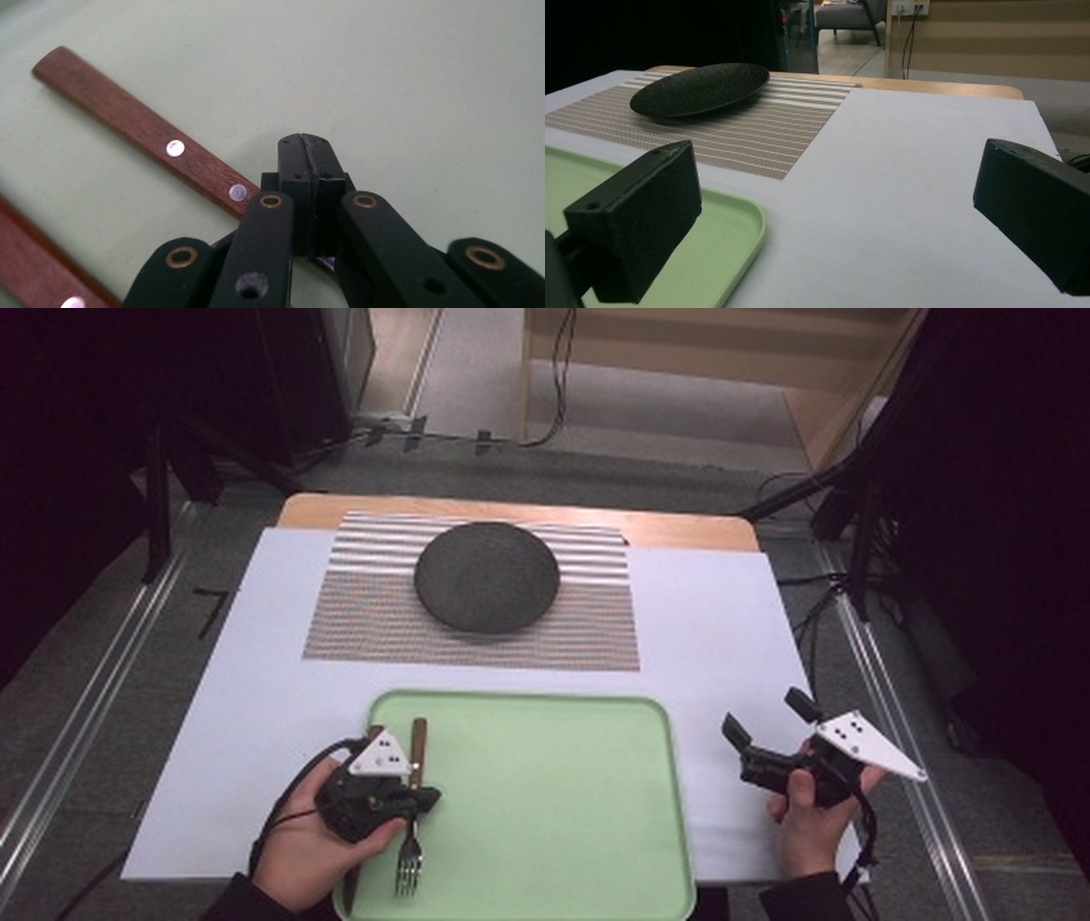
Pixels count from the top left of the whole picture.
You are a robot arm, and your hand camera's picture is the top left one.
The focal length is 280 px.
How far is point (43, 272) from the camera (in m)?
0.08
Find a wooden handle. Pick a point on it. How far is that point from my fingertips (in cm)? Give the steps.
Where the fingertips would meet: pixel (296, 159), depth ~ 11.2 cm
Wooden handle: pixel (138, 126), depth ~ 10.4 cm
Forward = object depth - fingertip depth = 10.4 - 11.2 = -0.8 cm
Right of the fingertips ~ -6.0 cm
Down from the fingertips ~ -1.2 cm
Total distance = sqrt(forward**2 + right**2 + down**2) = sqrt((-0.8)**2 + (-6.0)**2 + (-1.2)**2) = 6.2 cm
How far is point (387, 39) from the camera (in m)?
0.15
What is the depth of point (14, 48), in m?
0.11
